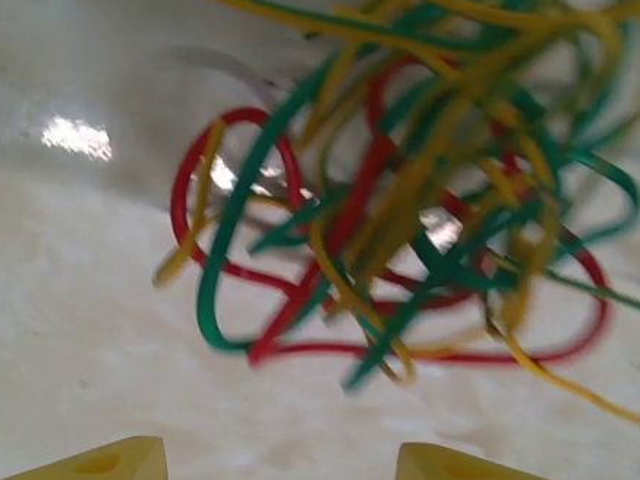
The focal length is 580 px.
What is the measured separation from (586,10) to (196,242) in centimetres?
8.9

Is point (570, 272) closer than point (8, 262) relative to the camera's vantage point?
No

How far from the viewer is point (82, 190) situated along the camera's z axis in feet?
0.386

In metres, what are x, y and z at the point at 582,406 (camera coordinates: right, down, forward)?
(0.081, 0.051, 0.181)

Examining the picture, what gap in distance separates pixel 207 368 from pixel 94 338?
0.099 ft

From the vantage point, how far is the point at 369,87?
0.111m

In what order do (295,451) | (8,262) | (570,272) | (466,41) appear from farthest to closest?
(295,451) → (570,272) → (8,262) → (466,41)

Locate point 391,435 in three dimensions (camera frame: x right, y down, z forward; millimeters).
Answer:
(22, 60, 176)

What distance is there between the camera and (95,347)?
14.1cm

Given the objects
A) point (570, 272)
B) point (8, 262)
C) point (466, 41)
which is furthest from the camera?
point (570, 272)

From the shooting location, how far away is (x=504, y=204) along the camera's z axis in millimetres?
110

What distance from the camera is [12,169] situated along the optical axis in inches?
4.43

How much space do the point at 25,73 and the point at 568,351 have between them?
0.153 metres

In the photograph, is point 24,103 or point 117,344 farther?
point 117,344

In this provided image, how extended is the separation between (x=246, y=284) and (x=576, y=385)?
106 millimetres

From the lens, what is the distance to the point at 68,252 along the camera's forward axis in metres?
0.125

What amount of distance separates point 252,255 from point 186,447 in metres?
0.072

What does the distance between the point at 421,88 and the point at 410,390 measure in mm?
91

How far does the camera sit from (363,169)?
0.112 metres

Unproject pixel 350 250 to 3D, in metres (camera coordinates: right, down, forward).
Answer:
(0.006, 0.002, 0.114)

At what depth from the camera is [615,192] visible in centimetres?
13.7

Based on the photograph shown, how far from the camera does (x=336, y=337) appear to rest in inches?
5.92

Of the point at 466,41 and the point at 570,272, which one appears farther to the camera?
the point at 570,272
